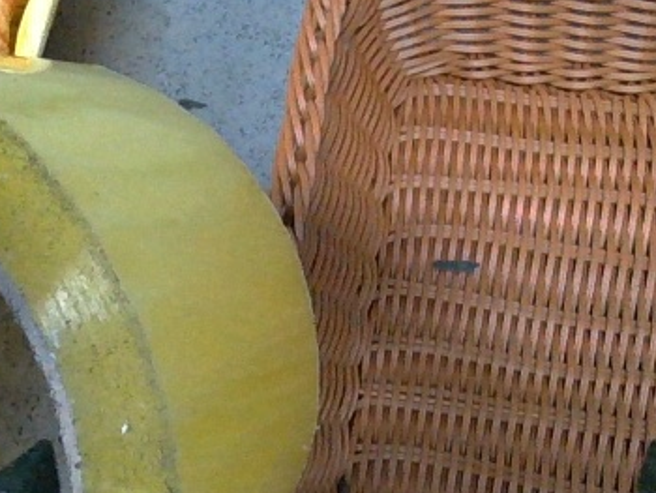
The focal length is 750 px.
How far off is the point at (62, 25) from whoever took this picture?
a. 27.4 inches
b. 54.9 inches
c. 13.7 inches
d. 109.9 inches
c
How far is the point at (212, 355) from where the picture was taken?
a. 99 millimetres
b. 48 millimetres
a
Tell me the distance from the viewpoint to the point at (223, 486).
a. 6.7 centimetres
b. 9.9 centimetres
b
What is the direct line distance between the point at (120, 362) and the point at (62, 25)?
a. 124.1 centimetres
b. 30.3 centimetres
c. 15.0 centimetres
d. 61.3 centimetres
b
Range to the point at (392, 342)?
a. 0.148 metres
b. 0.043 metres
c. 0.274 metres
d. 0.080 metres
c
